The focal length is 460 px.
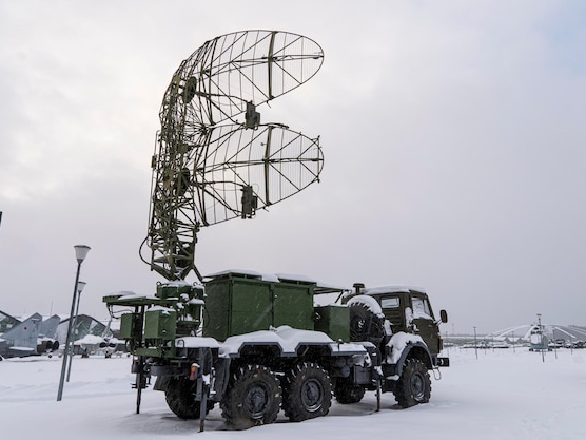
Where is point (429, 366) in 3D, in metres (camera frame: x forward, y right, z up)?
(14.14, 4.24, -4.55)

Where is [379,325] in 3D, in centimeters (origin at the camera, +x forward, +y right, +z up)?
(1329, 253, -307)

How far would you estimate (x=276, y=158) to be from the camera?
39.2ft

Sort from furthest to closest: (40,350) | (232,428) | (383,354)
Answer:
(40,350) → (383,354) → (232,428)

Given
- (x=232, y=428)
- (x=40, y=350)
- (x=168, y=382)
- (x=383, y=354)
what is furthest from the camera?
(x=40, y=350)

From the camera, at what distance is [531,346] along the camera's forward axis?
77.3 meters

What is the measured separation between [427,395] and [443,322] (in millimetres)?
2351

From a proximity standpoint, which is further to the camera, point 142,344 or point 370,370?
point 370,370

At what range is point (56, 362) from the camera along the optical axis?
38.3m

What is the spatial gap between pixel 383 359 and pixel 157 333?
22.6ft

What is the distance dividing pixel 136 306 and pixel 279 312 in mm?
3386

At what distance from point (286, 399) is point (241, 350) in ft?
5.18

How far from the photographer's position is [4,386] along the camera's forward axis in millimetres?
17782

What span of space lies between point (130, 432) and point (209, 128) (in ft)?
24.2

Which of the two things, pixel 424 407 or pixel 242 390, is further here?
pixel 424 407

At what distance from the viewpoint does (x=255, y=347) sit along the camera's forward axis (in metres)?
10.2

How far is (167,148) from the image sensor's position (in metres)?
12.5

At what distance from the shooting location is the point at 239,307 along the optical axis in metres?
10.4

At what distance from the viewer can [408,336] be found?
13485 millimetres

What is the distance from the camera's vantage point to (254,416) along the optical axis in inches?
377

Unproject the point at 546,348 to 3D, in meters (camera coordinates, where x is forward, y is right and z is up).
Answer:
(75.79, 42.32, -21.47)

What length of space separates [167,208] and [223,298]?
2.87 meters

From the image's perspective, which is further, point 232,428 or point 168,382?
point 168,382
